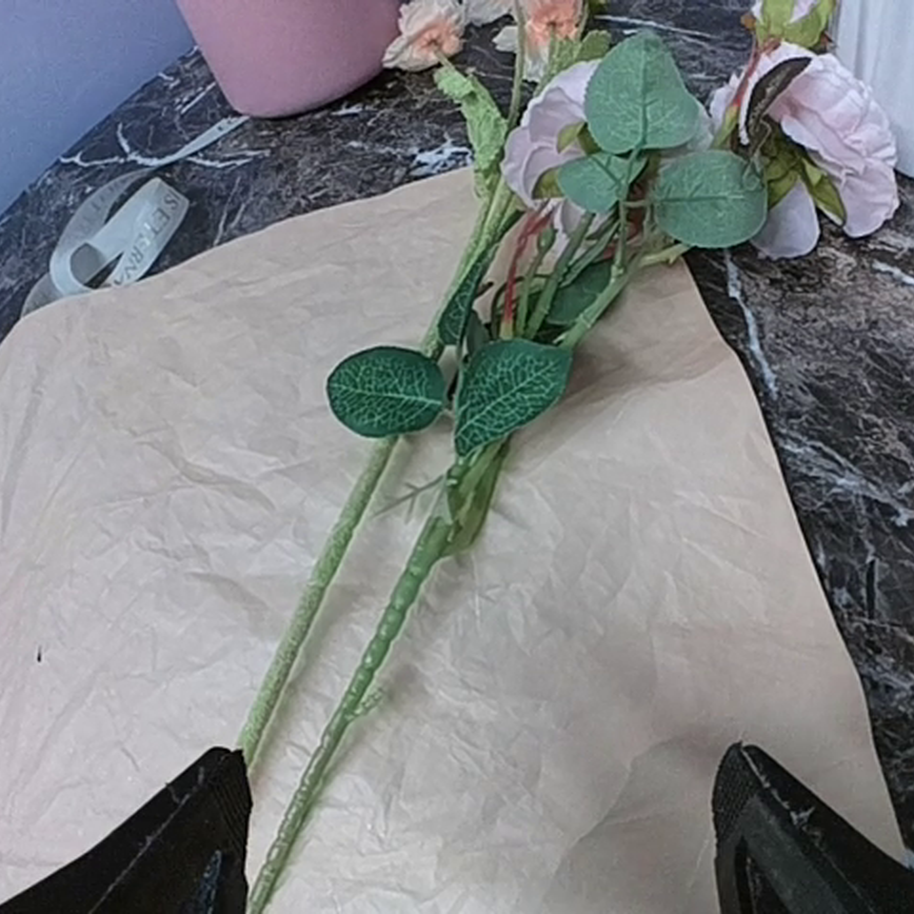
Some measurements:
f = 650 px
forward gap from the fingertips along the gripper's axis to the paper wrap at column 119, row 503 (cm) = 14
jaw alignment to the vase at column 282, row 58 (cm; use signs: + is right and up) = -11, +15
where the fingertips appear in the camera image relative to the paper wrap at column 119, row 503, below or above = below
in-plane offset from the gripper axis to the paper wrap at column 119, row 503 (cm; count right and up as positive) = -14, -3
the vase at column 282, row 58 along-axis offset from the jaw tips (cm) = 30
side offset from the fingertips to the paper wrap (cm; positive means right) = -14
